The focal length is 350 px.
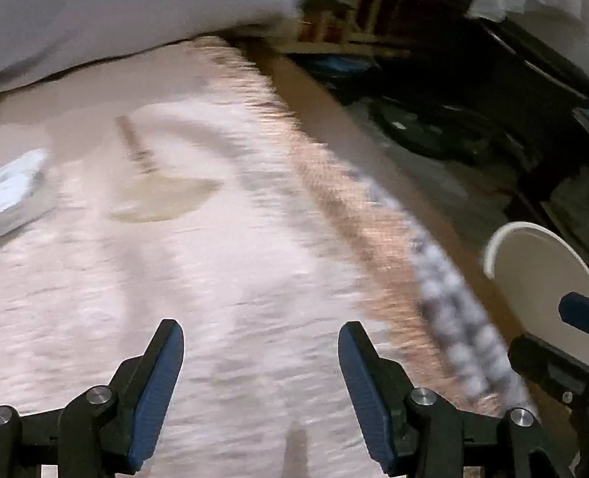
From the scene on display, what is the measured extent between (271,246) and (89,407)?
0.442ft

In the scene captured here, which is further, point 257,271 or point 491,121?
point 491,121

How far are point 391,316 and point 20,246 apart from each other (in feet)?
0.723

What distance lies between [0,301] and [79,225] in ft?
0.230

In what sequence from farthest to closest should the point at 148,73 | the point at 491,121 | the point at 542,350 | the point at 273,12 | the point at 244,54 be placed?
the point at 491,121, the point at 244,54, the point at 273,12, the point at 148,73, the point at 542,350

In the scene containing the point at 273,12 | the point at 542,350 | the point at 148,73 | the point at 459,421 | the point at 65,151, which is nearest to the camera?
the point at 459,421

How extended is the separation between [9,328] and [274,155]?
0.193 metres

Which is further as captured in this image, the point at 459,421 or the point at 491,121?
the point at 491,121

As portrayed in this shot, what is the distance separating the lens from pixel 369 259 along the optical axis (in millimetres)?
181

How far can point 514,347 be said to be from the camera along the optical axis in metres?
0.141

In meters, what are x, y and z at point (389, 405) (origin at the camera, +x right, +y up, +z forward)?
(0.022, -0.037, 0.071)

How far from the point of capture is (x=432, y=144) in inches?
41.10

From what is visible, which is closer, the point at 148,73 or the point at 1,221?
the point at 1,221

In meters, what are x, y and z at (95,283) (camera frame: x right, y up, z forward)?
(-0.105, -0.023, 0.164)

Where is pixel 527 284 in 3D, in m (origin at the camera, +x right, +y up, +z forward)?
(0.368, -0.068, 0.460)

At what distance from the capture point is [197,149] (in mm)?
219

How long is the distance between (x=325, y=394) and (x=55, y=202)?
0.653 ft

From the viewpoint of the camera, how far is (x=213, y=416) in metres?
0.129

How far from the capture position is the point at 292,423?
0.133 metres

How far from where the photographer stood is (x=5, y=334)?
0.138 metres

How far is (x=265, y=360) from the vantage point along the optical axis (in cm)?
14.8

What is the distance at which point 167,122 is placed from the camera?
0.737 ft

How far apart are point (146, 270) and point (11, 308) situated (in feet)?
0.288
